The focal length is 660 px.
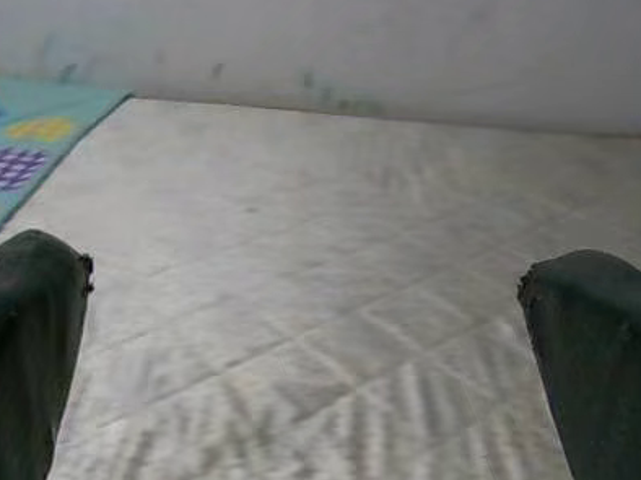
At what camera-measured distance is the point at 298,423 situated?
62.7cm

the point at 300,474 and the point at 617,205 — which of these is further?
the point at 617,205

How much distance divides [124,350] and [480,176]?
2.359ft

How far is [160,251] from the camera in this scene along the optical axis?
864 mm

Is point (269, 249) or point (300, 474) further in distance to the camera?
point (269, 249)

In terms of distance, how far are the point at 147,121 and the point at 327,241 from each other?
0.529 m

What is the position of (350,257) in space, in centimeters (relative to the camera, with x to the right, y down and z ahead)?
(3.8, 2.4, 89.4)

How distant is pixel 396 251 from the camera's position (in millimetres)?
924

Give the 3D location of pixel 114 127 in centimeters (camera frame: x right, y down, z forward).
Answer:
(-38.9, -21.2, 121.7)

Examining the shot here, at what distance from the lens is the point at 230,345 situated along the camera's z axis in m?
0.712

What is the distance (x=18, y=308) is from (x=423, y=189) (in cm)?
105.8

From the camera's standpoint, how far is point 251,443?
59.9 centimetres

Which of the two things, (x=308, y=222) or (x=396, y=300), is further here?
(x=308, y=222)

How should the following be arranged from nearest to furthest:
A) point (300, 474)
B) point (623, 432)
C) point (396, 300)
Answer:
point (623, 432) < point (300, 474) < point (396, 300)

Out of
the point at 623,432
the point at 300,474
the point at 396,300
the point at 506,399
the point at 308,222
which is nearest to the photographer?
the point at 623,432

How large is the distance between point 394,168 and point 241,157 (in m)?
0.266

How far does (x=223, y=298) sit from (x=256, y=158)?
41.9 centimetres

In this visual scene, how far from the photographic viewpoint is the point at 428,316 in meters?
0.799

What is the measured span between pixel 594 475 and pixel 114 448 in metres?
0.557

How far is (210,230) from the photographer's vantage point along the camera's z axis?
923mm

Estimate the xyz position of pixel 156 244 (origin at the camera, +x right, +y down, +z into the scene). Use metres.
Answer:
(-0.221, 0.007, 0.876)

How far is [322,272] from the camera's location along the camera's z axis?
856 millimetres

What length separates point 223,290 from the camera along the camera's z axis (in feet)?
2.629
